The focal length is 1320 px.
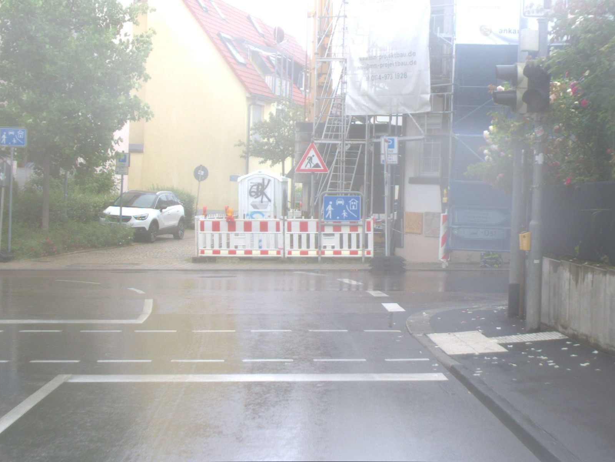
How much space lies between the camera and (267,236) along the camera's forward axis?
31.9 m

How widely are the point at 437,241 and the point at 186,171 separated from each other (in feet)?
91.4

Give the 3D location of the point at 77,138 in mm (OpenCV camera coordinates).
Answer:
(-6635, -2654, 37968)

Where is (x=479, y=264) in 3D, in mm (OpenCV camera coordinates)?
(3980, 773, 30556)

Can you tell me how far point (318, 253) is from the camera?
104ft

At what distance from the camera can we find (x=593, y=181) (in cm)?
1392

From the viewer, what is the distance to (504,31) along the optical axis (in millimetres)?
29630

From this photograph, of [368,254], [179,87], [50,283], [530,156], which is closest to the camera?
[530,156]

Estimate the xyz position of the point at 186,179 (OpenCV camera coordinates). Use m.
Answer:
(-5.32, -2.26, 58.08)

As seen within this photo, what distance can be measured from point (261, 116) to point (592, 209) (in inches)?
1748

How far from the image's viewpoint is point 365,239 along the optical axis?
36836 mm

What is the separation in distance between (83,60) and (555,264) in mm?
22502

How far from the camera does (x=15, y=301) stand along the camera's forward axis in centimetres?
3327

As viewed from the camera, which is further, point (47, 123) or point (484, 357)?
point (47, 123)

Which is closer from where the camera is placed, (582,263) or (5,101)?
(582,263)

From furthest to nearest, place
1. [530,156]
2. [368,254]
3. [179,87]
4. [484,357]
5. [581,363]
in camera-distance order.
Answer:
[179,87] → [368,254] → [530,156] → [484,357] → [581,363]

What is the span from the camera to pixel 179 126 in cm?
5812

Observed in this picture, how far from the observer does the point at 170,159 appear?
191ft

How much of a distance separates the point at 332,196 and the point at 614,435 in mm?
27935

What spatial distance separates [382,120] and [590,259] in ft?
70.3

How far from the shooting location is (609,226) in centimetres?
1307

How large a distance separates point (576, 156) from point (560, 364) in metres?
4.85

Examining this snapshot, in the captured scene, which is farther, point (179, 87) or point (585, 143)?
point (179, 87)
